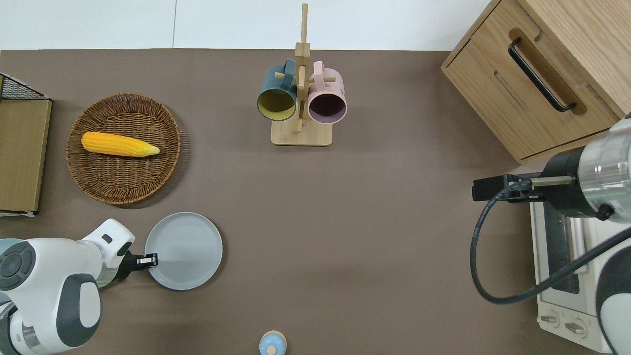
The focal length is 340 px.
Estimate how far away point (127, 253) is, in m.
0.70
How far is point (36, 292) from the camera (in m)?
0.49
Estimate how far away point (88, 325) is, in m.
0.53
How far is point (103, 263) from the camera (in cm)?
61.1
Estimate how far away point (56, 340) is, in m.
0.49
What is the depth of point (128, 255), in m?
0.69
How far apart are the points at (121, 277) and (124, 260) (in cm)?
3.7
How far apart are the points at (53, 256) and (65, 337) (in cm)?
11.9
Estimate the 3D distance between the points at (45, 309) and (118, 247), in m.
0.15
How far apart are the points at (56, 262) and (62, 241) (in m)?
0.05
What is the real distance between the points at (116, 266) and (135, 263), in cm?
7.0
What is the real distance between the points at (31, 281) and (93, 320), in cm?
11.3
